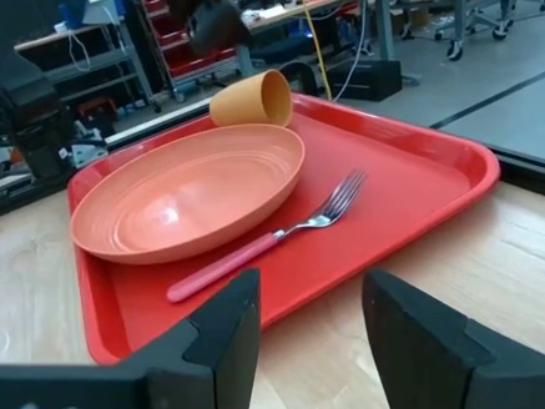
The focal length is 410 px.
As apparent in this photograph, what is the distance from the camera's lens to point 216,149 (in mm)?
517

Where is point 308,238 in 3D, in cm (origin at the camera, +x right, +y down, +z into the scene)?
(3.0, 2.9, 33.6)

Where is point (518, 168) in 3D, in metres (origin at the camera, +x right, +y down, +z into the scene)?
(0.197, -0.028, 0.323)

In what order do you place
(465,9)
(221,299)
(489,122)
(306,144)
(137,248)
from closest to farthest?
(221,299) < (137,248) < (306,144) < (489,122) < (465,9)

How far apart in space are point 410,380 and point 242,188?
0.360 meters

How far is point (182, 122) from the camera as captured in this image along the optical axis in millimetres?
686

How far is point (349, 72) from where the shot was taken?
121.79 inches

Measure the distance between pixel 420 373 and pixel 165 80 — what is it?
13.838 ft

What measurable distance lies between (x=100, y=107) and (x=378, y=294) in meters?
4.128

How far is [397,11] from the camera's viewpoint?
4.001 meters

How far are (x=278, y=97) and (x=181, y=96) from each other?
3.790 m

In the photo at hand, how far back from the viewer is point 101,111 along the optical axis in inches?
148.81

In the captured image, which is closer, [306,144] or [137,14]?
[306,144]

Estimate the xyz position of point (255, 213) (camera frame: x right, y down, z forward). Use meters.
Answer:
(-0.015, 0.008, 0.335)

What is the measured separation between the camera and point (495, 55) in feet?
10.336

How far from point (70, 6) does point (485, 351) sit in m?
4.133

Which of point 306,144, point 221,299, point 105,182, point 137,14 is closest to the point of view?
point 221,299

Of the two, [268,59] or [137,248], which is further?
[268,59]

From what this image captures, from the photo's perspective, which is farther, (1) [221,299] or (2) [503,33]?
(2) [503,33]

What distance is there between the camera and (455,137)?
1.208 ft

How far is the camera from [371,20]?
3425 mm

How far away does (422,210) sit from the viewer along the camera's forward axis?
330mm

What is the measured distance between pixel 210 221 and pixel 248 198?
45 millimetres
